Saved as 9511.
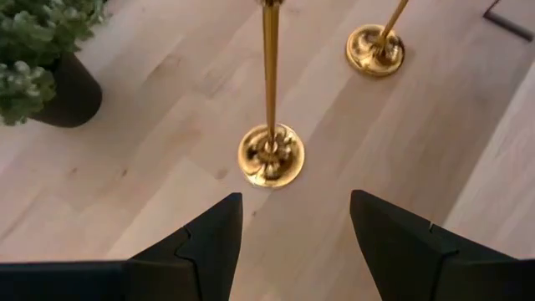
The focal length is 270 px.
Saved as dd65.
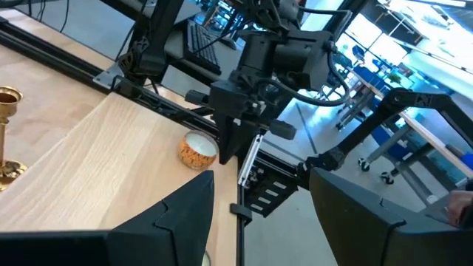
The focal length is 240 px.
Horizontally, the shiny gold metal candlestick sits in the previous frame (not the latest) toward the right.
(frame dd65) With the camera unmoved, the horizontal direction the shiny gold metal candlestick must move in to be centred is right.
